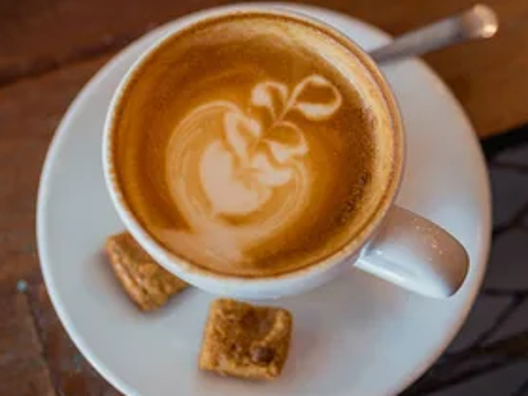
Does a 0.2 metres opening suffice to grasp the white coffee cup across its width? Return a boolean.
True
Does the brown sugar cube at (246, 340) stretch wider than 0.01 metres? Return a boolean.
True
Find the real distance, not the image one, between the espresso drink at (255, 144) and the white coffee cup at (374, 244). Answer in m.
0.056 metres.
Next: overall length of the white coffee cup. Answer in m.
0.115 metres.
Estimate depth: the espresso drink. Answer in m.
0.363 metres.
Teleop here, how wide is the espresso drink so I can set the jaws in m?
0.090 metres.
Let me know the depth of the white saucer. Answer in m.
0.368 metres.
